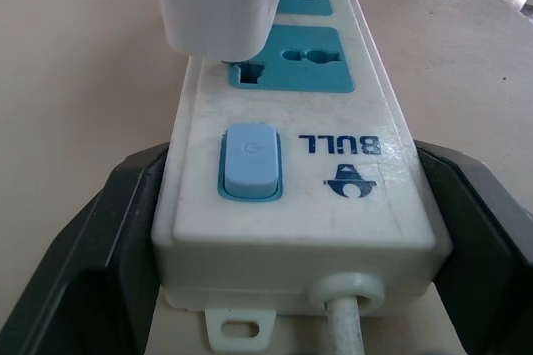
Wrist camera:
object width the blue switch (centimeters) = 1.2
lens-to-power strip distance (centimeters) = 7.4
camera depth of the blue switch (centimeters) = 8.5
